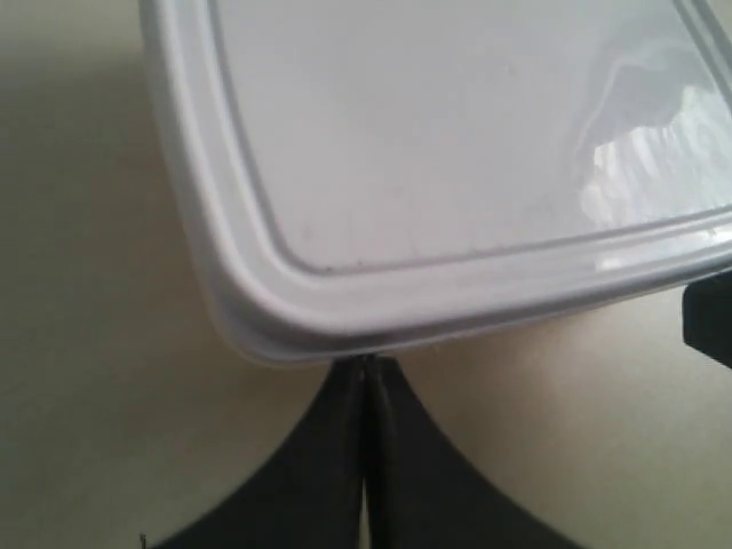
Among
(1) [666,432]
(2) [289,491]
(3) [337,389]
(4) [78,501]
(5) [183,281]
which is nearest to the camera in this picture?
(2) [289,491]

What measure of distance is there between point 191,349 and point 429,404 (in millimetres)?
73

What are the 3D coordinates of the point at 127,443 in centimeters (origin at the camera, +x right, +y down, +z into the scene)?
(-6.1, 5.0, 14.6)

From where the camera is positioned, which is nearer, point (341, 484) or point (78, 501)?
point (341, 484)

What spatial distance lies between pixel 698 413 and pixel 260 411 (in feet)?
0.516

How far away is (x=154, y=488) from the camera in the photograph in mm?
144

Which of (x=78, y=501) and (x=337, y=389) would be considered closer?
(x=337, y=389)

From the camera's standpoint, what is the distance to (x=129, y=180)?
0.171 metres

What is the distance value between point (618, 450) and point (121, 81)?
20.2 cm

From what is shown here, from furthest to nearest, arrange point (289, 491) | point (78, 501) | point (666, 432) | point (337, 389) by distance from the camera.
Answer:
point (666, 432) → point (78, 501) → point (337, 389) → point (289, 491)

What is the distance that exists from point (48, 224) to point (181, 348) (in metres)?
0.051

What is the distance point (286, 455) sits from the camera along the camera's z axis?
0.258 ft

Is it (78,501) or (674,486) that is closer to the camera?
(78,501)

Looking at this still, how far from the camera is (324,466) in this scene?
0.249 ft

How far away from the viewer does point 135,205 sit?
169 millimetres

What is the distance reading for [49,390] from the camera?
14.5 centimetres

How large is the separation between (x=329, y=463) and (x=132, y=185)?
124mm

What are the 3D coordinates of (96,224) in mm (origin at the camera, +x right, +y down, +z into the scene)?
(-77, -7, 163)

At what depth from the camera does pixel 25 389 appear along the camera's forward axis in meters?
0.143

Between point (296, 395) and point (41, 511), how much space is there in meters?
0.067

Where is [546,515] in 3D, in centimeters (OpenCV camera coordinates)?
(5.6, 8.1, 17.3)

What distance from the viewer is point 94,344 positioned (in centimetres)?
15.2

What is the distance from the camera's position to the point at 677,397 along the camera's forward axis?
20.5 cm
